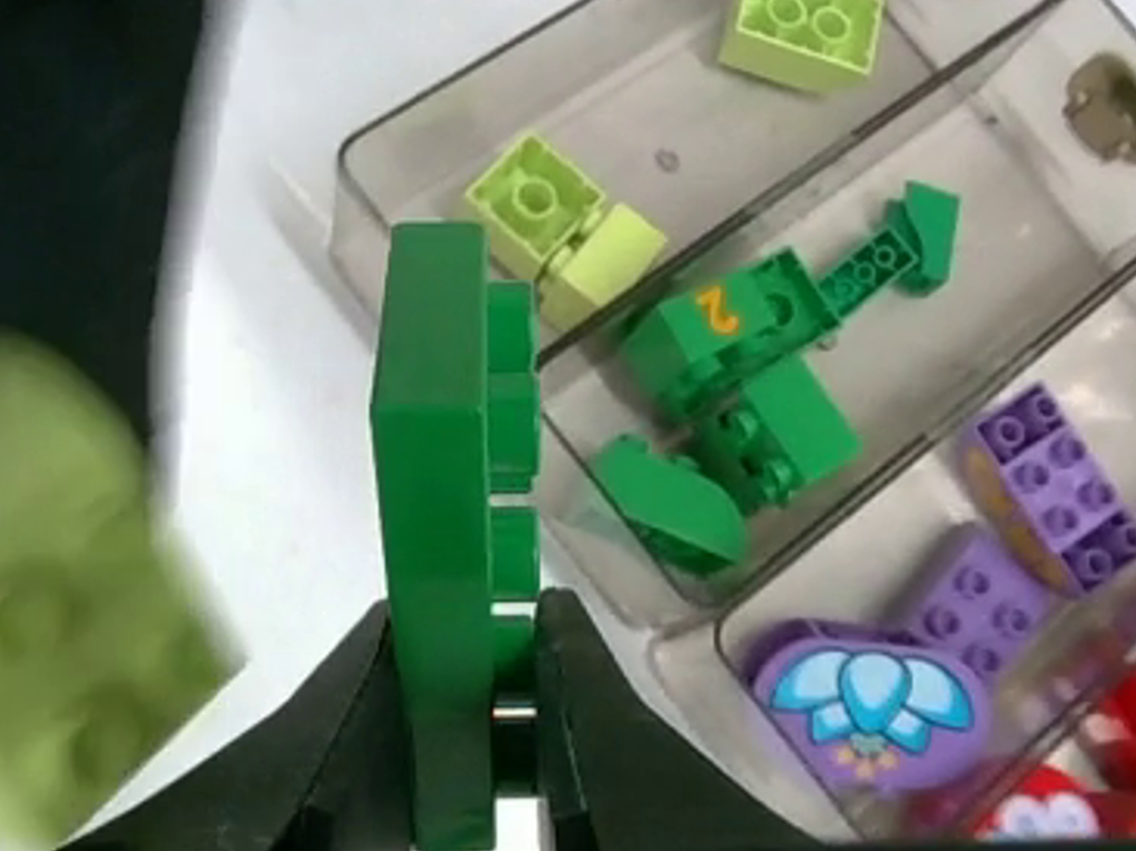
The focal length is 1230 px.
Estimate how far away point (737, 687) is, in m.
0.309
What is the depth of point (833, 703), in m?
0.329
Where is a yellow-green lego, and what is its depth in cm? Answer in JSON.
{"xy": [35, 641], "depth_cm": 12.6}
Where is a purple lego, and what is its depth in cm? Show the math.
Position in the image: (1035, 476)
Opposite edges: (1001, 528), (1096, 463)
Apparent span = √((1096 − 1001)² + (528 − 463)²) = 115 px
Physical span ≈ 3.7 cm
Depth = focal length × physical span / apparent span = 1230 × 3.7 / 115 = 39.6 cm
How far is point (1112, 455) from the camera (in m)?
0.411
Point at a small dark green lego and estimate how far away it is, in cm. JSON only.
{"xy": [457, 405], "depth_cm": 10.2}
